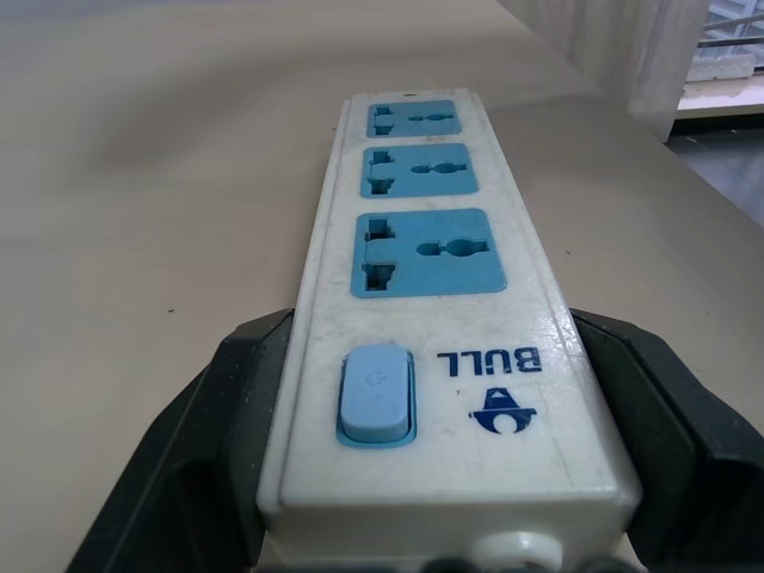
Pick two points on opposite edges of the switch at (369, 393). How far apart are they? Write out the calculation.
Physical size ≈ 1.0 cm
Endpoints: (342, 393), (409, 394)
Size in the image = √((409 − 342)² + (394 − 393)²) = 67 px
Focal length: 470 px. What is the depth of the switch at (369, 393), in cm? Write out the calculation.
Depth = focal length × physical size / size in the image = 470 × 1.0 / 67 = 7.0 cm
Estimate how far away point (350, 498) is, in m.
0.064
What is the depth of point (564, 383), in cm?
7.6
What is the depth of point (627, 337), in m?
0.076
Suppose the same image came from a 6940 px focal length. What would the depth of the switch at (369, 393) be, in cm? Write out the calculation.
Depth = focal length × physical size / size in the image = 6940 × 1.0 / 67 = 103.6 cm
